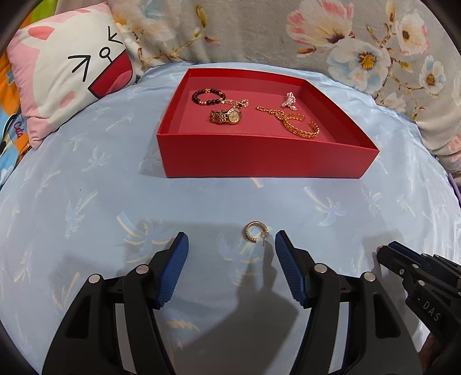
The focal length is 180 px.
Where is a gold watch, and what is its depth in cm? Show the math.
Position in the image: (232, 116)
Edges: (209, 116), (241, 116)
Span in pixels = 241 - 209 = 32 px
Real span ≈ 4.3 cm
Distance from the camera = focal length × real span / span in pixels = 180 × 4.3 / 32 = 24.2 cm
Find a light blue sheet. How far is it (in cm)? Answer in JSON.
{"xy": [88, 203], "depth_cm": 13.1}
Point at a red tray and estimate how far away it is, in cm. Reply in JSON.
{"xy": [196, 147], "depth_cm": 13.8}
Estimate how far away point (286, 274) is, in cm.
8.9
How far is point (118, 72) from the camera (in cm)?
32.0
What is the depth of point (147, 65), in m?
0.397
